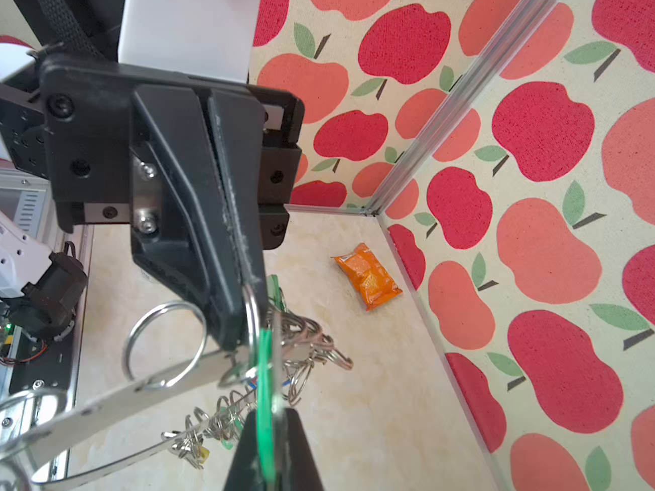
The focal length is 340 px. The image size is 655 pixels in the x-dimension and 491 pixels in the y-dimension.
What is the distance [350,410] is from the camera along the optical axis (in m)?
0.633

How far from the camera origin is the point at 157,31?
0.111 metres

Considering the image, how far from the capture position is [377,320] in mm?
779

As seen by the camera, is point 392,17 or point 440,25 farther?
point 440,25

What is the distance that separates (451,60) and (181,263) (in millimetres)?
767

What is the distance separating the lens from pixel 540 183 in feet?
2.244

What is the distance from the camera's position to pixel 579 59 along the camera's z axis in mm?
636

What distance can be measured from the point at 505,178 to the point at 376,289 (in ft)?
1.070

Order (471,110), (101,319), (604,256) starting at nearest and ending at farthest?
(101,319) < (604,256) < (471,110)

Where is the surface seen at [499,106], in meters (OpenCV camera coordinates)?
(0.337, -0.265, 0.745)

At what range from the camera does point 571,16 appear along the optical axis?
25.42 inches

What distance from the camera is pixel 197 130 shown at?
0.100 meters

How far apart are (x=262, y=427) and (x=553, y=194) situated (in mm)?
725

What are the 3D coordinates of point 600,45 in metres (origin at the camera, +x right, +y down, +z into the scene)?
(0.426, -0.300, 0.613)

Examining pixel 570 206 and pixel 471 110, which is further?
pixel 471 110

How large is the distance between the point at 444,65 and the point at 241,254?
30.45 inches

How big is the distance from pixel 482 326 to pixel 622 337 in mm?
216

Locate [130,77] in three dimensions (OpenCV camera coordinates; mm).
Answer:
(-66, -53, 102)

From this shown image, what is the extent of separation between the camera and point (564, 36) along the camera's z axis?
0.655 metres

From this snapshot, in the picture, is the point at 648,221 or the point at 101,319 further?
the point at 648,221

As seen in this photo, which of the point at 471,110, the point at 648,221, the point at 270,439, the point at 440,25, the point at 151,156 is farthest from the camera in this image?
the point at 471,110

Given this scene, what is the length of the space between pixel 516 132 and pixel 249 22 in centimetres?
72.0

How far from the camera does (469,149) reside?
79.9 centimetres
